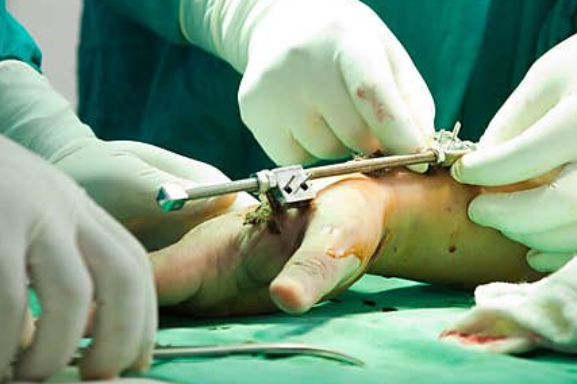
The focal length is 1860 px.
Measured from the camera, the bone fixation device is 99.0 cm away.
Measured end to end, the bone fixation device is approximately 17.1 cm.
